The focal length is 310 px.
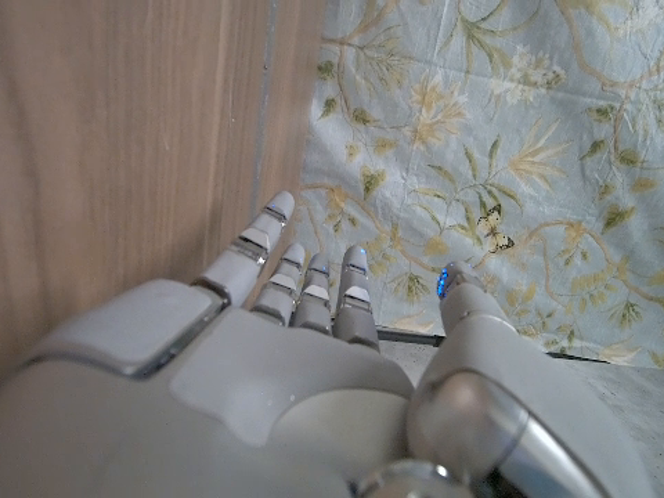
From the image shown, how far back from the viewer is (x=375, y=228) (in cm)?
55.3

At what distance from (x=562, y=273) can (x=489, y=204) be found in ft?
0.649

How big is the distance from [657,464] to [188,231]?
93.0 centimetres

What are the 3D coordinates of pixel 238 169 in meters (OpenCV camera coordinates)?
(-0.068, -0.053, 0.227)

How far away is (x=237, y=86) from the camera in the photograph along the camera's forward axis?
200mm

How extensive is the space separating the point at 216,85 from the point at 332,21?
0.375 metres

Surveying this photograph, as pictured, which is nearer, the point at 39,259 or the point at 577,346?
the point at 39,259

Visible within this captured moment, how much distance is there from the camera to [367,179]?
1.733ft

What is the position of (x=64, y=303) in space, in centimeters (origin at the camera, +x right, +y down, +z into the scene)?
(-8.3, 1.6, 9.7)

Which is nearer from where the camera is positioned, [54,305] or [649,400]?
[54,305]

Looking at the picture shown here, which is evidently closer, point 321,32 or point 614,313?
point 321,32

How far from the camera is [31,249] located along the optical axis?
83 mm

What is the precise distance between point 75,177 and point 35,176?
1.2cm

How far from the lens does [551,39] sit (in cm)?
45.1

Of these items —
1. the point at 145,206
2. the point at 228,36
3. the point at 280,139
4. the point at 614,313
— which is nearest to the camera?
the point at 145,206

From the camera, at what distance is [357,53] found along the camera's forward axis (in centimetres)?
47.4

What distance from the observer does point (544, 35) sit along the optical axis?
45.0 centimetres

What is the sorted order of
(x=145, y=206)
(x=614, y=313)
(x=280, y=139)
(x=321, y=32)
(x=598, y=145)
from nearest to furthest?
(x=145, y=206), (x=280, y=139), (x=321, y=32), (x=598, y=145), (x=614, y=313)

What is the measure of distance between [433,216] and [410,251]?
2.75 inches

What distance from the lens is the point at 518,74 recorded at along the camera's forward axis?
47.2 cm

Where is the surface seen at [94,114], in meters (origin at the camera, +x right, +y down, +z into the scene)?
(-0.073, -0.038, 0.097)

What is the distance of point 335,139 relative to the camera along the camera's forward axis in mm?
511

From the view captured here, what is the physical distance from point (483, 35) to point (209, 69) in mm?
461
